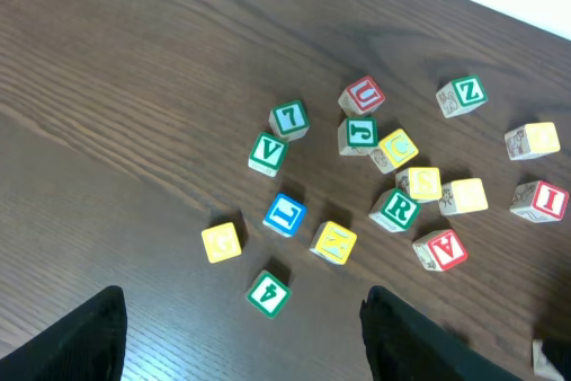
To bring the red-faced cube located at [540, 201] horizontally closer to the yellow cube located at [222, 246], is moving it rightward in the image the wrong way? -> yes
Counting objects from the left edge of the photo, would the red-faced cube located at [540, 201] be counted before the yellow cube located at [222, 246]? -> no
